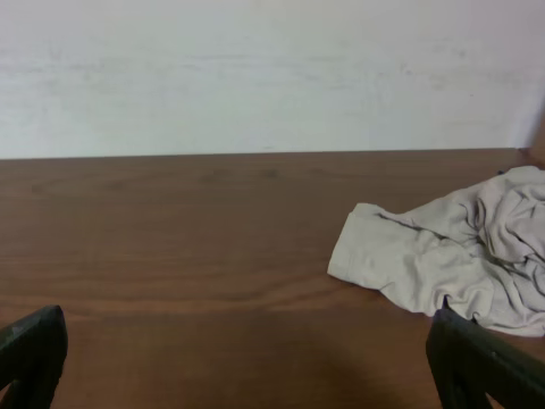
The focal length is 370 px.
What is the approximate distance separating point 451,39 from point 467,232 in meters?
0.340

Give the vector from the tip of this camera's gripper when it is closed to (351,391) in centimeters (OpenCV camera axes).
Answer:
(6.2, 9.6, 16.7)

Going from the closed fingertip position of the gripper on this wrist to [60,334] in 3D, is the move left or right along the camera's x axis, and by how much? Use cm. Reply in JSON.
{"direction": "left", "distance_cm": 4.8}

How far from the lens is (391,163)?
60.6 cm

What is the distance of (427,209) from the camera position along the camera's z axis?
16.92 inches

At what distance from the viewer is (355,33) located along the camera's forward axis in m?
0.549

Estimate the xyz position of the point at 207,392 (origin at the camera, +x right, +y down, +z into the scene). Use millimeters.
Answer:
(-46, 131, 253)

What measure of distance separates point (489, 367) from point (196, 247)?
342 mm

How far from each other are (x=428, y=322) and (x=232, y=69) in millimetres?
425

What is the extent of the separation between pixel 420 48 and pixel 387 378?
494 millimetres

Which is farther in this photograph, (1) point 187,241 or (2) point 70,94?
(2) point 70,94

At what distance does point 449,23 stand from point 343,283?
446 millimetres

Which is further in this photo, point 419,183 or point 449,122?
point 449,122

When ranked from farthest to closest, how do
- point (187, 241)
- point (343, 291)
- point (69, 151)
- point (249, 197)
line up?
point (69, 151)
point (249, 197)
point (187, 241)
point (343, 291)

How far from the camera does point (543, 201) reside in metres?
0.365

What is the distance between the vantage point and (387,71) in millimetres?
585

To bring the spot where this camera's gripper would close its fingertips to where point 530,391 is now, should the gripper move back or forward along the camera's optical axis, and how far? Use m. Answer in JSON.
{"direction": "back", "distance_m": 0.029}

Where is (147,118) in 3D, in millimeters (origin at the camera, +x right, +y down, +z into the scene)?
(-198, -135, 568)

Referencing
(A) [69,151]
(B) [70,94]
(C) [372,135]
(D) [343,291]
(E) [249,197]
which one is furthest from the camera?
(C) [372,135]

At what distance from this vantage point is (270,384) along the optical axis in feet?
0.858

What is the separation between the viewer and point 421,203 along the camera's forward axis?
1.625 feet

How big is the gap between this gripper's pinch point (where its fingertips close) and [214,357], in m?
0.204

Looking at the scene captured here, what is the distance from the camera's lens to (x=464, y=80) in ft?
2.009

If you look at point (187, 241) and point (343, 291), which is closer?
point (343, 291)

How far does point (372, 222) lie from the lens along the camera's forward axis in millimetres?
424

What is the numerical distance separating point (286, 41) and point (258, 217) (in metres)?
0.274

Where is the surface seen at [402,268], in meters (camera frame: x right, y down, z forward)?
(0.123, 0.061, 0.361)
